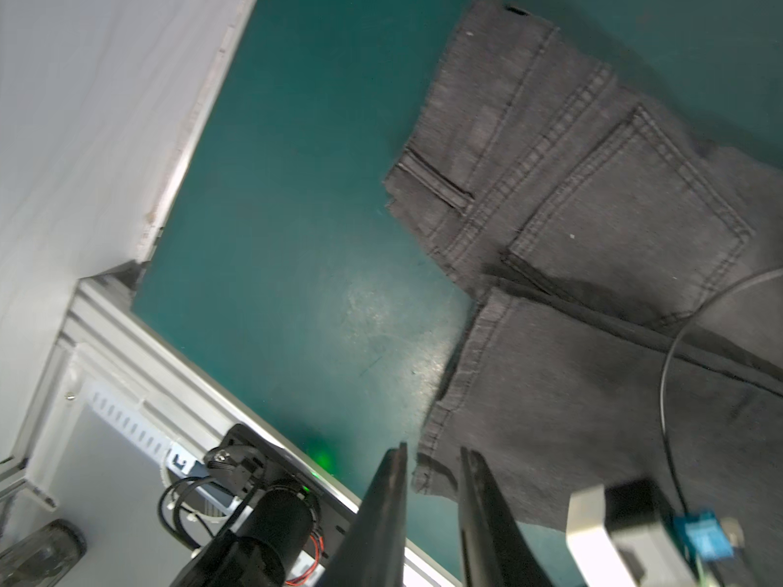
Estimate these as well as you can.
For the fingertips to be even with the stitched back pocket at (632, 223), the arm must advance 6.8 inches.
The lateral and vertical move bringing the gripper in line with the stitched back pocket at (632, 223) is 5.6 inches right and 0.7 inches up.
